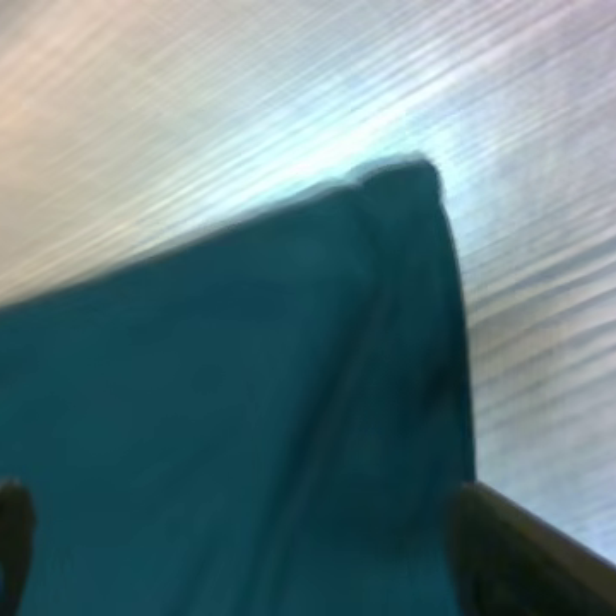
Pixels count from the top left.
**Question:** How should I move, left or right, to get my gripper in line with the black fabric located at <216, 399>?
**Answer:** left

**Question:** how far is the black fabric located at <216, 399> in front of gripper along the direction its pointing
Measure in centimeters. Digits only.
**Answer:** 18.1

